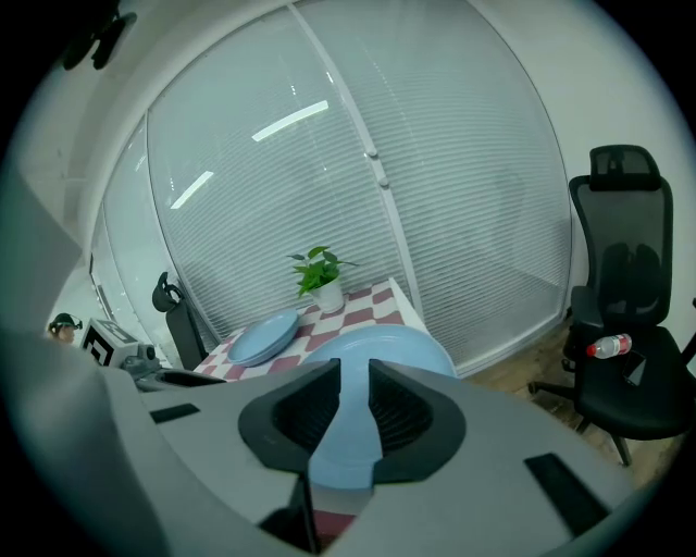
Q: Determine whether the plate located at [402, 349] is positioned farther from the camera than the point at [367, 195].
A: nope
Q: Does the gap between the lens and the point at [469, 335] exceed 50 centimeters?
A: yep
